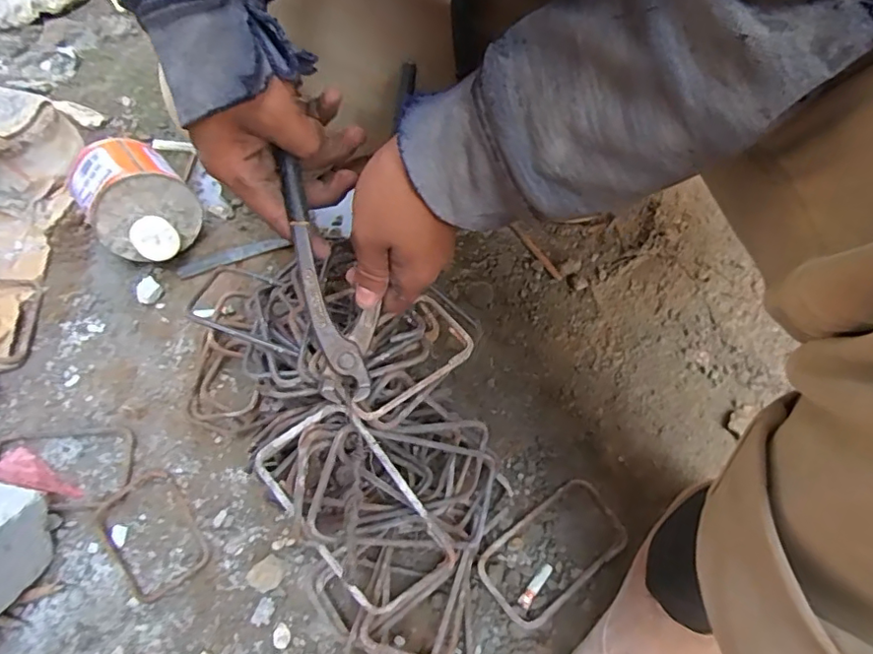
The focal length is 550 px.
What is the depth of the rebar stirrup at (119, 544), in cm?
47.0
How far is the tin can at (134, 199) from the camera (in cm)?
58.5
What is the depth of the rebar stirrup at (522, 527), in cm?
46.1
